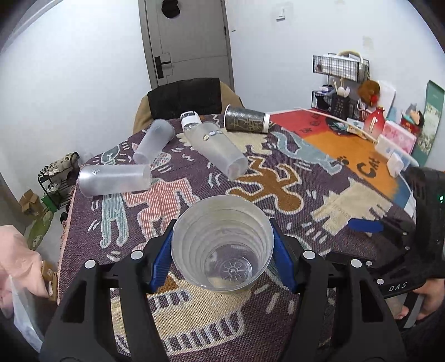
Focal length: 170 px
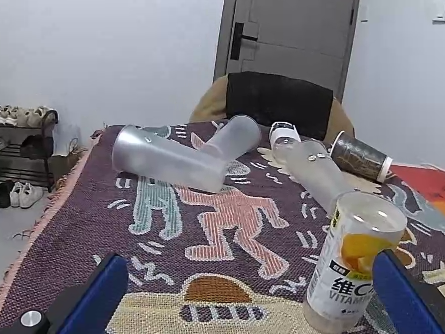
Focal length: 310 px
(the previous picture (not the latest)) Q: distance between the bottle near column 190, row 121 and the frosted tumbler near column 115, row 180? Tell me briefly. 282 mm or so.
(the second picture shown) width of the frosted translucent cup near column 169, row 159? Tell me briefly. About 69 mm across.
